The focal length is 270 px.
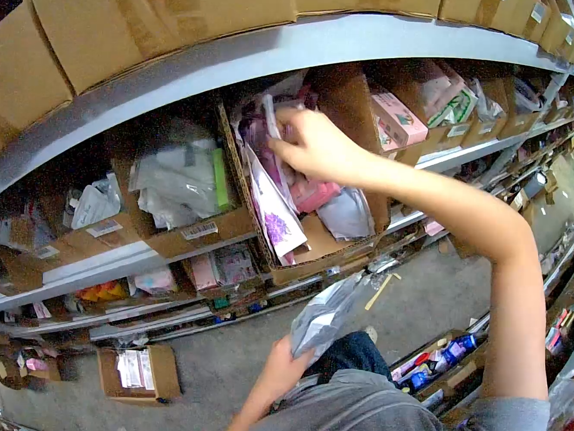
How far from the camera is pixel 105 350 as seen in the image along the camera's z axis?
1001 mm

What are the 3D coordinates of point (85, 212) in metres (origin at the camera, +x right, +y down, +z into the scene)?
(-0.309, -0.003, 0.320)

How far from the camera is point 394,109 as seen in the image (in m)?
0.396

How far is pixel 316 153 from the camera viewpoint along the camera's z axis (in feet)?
0.781

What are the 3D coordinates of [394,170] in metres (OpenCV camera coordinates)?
(0.101, -0.041, 0.231)

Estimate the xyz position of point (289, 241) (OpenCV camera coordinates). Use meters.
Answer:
(0.003, 0.026, 0.262)

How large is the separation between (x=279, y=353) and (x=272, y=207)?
0.616 ft

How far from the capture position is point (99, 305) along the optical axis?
1.913 ft

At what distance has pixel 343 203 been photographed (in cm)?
37.7

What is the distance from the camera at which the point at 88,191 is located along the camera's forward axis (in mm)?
317

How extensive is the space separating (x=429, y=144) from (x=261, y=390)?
18.98 inches

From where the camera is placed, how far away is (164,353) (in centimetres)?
113.3

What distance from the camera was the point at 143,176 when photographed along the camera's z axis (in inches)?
12.73

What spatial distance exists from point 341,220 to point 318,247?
0.051m

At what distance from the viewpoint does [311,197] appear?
0.368 meters
